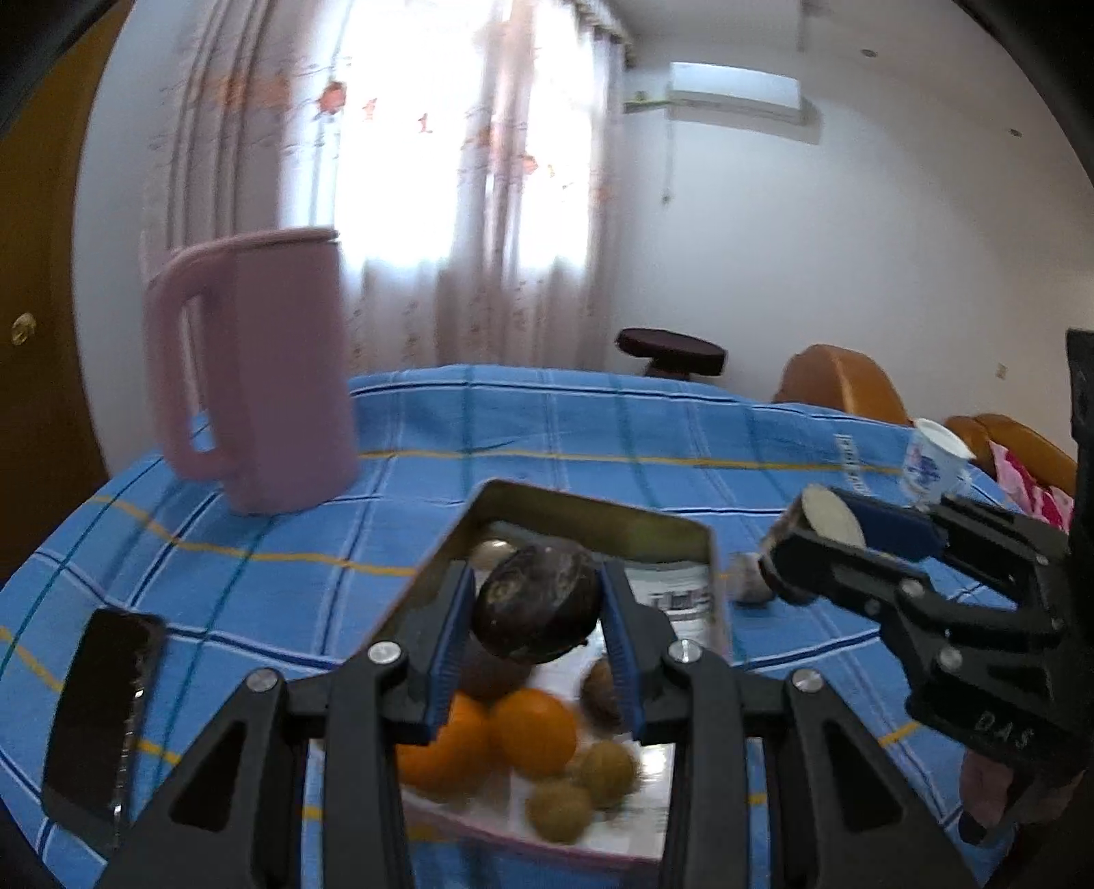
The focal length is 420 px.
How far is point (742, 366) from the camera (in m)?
2.31
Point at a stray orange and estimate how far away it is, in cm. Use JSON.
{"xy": [533, 730], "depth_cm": 13.6}
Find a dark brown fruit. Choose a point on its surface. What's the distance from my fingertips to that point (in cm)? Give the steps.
Where the fingertips would meet: at (534, 576), depth ≈ 13.1 cm
Dark brown fruit: at (537, 606), depth ≈ 10.0 cm
Forward = object depth − fingertip depth = 10.0 − 13.1 = -3.1 cm
Right of the fingertips ≈ 0.1 cm
Down from the fingertips ≈ 0.0 cm
Distance = √(forward² + right² + down²) = √((-3.1)² + 0.1² + 0.0²) = 3.1 cm
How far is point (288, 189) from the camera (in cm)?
65.4
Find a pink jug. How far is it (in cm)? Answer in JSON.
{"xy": [271, 328], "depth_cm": 23.5}
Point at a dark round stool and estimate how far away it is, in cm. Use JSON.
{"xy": [677, 356], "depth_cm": 196.5}
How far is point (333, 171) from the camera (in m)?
0.71
